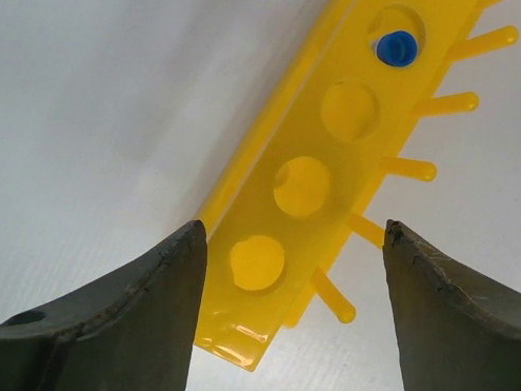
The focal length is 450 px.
In the real world, how wide is the blue lid? Answer: 1.6 cm
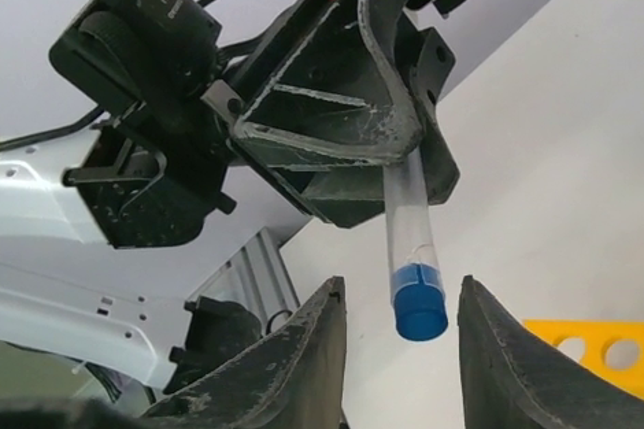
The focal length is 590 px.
In the real world, how wide is the blue-capped tube? Answer: 1.1 cm
